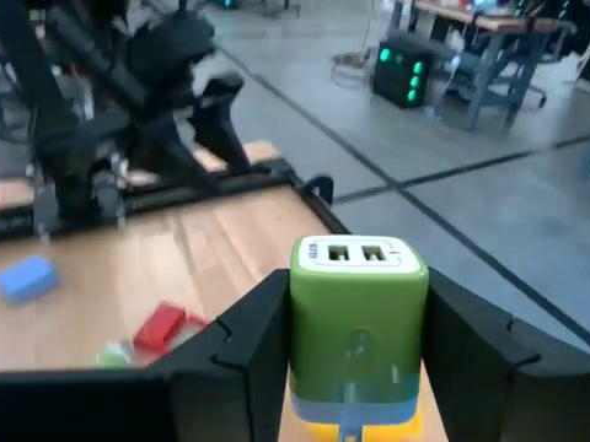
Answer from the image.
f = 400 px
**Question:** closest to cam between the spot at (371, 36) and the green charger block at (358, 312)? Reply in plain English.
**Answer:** The green charger block at (358, 312) is nearer the lens.

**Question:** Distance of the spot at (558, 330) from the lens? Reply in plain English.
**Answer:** Maybe 1.60 metres.

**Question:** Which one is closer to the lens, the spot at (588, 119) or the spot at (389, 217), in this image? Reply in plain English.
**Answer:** That would be the spot at (389, 217).

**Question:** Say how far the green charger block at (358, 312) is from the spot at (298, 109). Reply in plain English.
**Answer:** Close to 3.36 metres.

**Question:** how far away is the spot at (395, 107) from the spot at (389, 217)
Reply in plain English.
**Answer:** I get 1.70 metres.

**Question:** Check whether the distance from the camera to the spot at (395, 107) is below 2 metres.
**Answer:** nope

